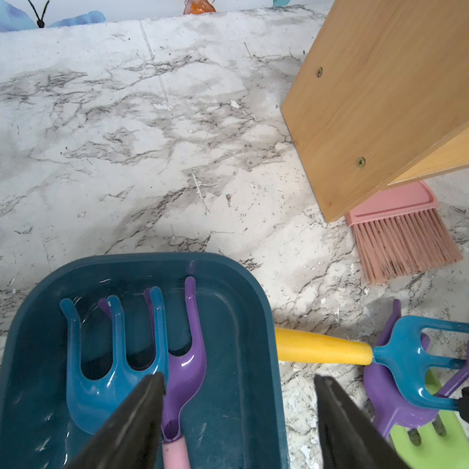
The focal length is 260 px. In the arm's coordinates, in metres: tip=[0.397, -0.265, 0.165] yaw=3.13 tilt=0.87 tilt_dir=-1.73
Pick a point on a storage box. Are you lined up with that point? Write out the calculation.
Storage box: at (240, 333)
Where the gripper would land if it went straight down: (209, 368)
Error right in the image ≈ 0.025 m
Error up in the image ≈ 0.026 m
Image right, in the arm's axes = (cos(yaw), sin(yaw)) = (cos(3.13), sin(3.13)) = (-1.000, 0.012)
Image up, in the arm's axes = (-sin(yaw), cos(yaw)) = (-0.012, -1.000)
Move = error right · image right + error up · image up = 0.025 · (-1.000, 0.012) + 0.026 · (-0.012, -1.000) = (-0.025, -0.026) m
Goal = tip + move = (0.397, -0.265) + (-0.025, -0.026) = (0.372, -0.291) m
Distance to move = √((-0.025)² + (-0.026)²) = 0.036 m
Lined up (within 0.02 m)? 0.036 ≥ 0.02, so no
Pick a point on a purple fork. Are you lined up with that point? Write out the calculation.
Purple fork: at (187, 357)
Where the gripper would land if it went straight down: (209, 368)
Error right in the image ≈ -0.019 m
Error up in the image ≈ 0.009 m
Image right, in the arm's axes = (cos(yaw), sin(yaw)) = (cos(3.13), sin(3.13)) = (-1.000, 0.012)
Image up, in the arm's axes = (-sin(yaw), cos(yaw)) = (-0.012, -1.000)
Move = error right · image right + error up · image up = -0.019 · (-1.000, 0.012) + 0.009 · (-0.012, -1.000) = (0.019, -0.009) m
Goal = tip + move = (0.397, -0.265) + (0.019, -0.009) = (0.416, -0.274) m
Distance to move = √(0.019² + (-0.009)²) = 0.021 m
Lined up (within 0.02 m)? 0.021 ≥ 0.02, so no
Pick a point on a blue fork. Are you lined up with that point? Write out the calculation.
Blue fork: at (100, 397)
Where the gripper would land if it went straight down: (209, 368)
Error right in the image ≈ -0.076 m
Error up in the image ≈ -0.015 m
Image right, in the arm's axes = (cos(yaw), sin(yaw)) = (cos(3.13), sin(3.13)) = (-1.000, 0.012)
Image up, in the arm's axes = (-sin(yaw), cos(yaw)) = (-0.012, -1.000)
Move = error right · image right + error up · image up = -0.076 · (-1.000, 0.012) + (-0.015) · (-0.012, -1.000) = (0.076, 0.014) m
Goal = tip + move = (0.397, -0.265) + (0.076, 0.014) = (0.473, -0.251) m
Distance to move = √(0.076² + 0.014²) = 0.077 m
Lined up (within 0.02 m)? 0.077 ≥ 0.02, so no
